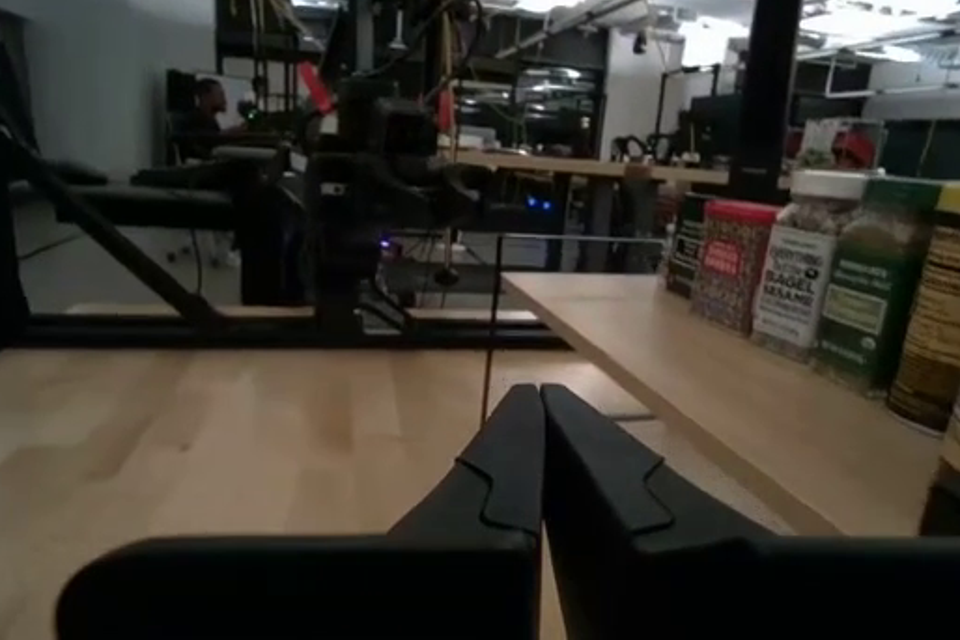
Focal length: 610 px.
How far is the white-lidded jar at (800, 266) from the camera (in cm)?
33.9
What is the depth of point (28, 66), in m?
4.15
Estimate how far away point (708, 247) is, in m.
0.42
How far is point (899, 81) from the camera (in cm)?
516.2
